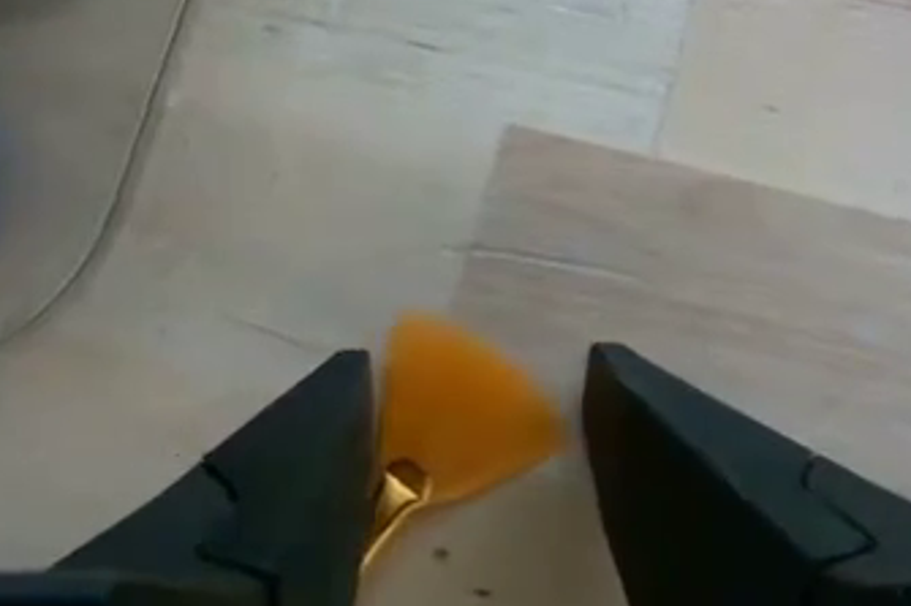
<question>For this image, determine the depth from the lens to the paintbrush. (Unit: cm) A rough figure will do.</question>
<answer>11</answer>
